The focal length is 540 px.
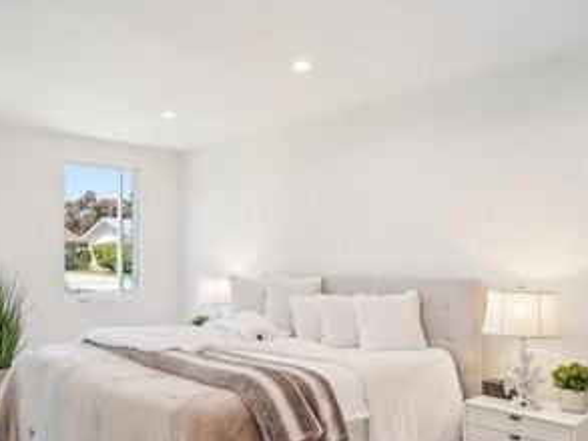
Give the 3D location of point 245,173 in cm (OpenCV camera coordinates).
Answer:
(-52, -47, 559)

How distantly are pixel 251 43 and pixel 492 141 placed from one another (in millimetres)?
1766

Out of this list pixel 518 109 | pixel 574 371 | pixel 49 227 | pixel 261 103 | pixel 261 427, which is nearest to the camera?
pixel 261 427

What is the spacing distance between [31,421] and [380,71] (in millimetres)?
3106

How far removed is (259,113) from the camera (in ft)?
15.4

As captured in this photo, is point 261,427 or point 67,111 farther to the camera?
point 67,111

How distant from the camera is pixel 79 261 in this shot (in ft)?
18.5

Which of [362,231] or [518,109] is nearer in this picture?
[518,109]

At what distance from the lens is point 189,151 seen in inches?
248

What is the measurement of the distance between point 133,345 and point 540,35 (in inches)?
116

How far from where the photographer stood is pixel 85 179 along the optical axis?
5696 millimetres

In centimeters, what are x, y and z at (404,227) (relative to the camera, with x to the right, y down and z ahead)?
(84, 7, 421)

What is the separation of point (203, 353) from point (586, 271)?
7.67 ft

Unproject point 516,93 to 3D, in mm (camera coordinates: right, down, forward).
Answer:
(1450, -825, 3648)

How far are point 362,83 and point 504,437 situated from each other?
2.50m

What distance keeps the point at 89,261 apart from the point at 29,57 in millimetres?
2865

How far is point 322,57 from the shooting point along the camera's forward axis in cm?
342

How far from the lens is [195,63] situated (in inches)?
137

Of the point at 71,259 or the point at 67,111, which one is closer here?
the point at 67,111

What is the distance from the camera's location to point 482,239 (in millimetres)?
3744

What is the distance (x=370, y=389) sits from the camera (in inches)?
114

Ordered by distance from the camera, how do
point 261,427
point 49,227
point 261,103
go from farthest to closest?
point 49,227 → point 261,103 → point 261,427

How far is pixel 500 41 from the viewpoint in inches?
127
